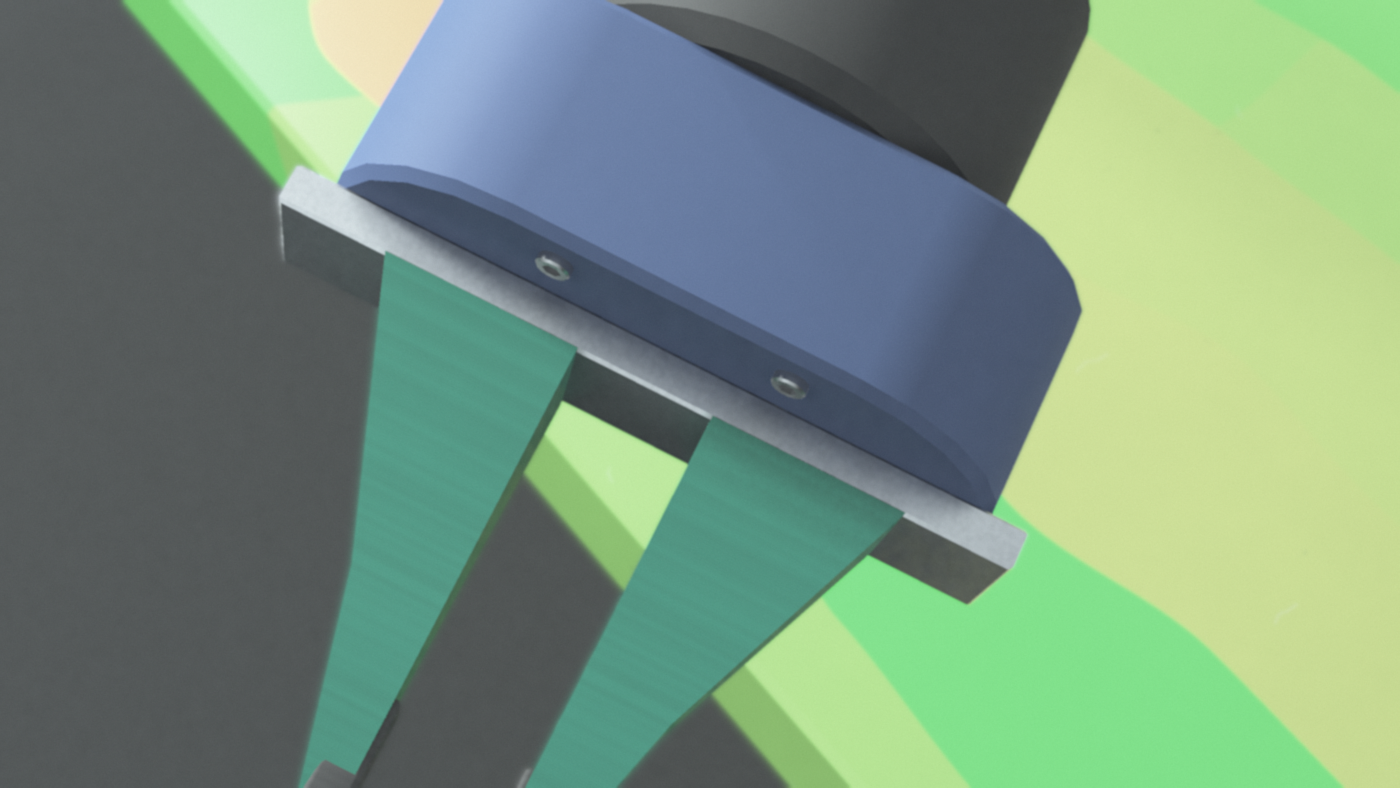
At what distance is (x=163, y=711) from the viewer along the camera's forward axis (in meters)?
1.28

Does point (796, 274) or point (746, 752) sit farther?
point (746, 752)

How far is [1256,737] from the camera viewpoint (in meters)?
0.47

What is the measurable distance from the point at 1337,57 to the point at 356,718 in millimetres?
375

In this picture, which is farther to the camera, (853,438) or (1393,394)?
(1393,394)

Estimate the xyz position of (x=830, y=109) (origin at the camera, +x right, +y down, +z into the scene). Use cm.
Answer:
(1.7, -3.7, 30.8)

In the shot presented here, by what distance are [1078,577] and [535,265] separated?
0.707ft

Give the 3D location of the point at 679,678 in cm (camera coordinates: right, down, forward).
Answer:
(-0.3, 3.7, 30.3)

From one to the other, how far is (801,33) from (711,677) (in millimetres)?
84

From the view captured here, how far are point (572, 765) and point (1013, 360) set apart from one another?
0.08m

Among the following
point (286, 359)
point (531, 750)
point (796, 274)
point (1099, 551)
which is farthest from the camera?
point (286, 359)

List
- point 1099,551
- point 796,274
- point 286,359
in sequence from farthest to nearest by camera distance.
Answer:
point 286,359, point 1099,551, point 796,274

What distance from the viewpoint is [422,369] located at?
1.009 ft

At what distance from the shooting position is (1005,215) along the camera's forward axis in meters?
0.31

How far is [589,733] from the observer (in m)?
0.30

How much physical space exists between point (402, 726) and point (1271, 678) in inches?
33.73

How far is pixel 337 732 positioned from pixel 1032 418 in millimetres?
101

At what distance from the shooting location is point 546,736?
1274mm

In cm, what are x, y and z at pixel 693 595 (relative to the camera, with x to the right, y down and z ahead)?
(-0.1, 2.6, 30.5)

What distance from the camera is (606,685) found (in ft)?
0.99

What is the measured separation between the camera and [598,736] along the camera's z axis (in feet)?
0.99

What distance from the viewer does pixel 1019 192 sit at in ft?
1.83
